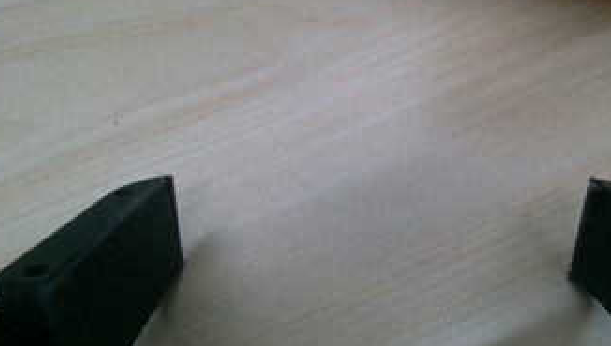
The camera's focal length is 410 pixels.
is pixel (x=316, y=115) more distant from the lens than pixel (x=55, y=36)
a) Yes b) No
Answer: b
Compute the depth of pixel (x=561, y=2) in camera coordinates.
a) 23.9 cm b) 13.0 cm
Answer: b
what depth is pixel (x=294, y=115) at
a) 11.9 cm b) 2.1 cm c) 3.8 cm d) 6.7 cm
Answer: a
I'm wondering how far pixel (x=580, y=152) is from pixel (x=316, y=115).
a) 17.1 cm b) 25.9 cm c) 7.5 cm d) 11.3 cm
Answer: c
